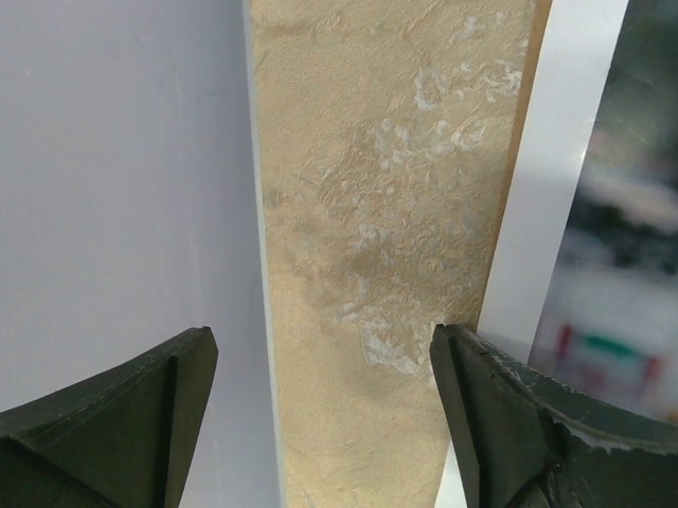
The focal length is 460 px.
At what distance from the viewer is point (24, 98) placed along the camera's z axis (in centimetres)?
15.5

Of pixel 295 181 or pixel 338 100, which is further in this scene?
pixel 295 181

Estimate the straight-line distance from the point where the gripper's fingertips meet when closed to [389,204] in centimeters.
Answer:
4.8

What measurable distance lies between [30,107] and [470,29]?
0.480 feet

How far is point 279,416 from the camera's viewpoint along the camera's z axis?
214 millimetres

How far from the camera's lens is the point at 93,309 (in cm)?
19.1

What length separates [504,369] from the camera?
0.099 m

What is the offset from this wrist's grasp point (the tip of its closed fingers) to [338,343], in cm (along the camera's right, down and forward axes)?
(0.4, 0.9, 3.3)

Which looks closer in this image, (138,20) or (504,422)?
(504,422)

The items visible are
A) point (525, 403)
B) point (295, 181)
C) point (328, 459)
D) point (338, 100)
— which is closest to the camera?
point (525, 403)

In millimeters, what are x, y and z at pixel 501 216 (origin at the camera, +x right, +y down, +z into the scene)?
(48, -11, 132)

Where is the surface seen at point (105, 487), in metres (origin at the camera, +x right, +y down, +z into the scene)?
(-0.043, 0.043, 0.083)

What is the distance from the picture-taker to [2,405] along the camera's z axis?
171 millimetres

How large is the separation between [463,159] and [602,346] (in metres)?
0.066

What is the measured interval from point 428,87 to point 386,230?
0.048 meters

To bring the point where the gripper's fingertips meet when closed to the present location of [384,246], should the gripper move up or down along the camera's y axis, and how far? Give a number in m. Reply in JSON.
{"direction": "up", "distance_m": 0.029}

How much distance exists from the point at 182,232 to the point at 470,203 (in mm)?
138

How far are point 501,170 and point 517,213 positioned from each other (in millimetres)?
13

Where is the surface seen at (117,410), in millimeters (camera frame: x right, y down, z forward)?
(-42, 30, 87)

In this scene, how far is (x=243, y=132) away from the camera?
7.43 inches

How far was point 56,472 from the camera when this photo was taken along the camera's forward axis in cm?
7.0

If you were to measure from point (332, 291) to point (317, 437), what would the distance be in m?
0.071

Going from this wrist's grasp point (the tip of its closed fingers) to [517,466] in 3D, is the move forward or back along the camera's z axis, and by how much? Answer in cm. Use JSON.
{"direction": "back", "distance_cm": 6.2}

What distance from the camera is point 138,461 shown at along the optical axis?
9.6 centimetres

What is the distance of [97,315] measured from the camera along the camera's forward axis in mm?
192

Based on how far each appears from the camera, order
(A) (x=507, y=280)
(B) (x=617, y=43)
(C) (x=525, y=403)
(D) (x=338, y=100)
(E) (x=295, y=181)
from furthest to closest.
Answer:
(E) (x=295, y=181) > (D) (x=338, y=100) > (A) (x=507, y=280) > (B) (x=617, y=43) > (C) (x=525, y=403)
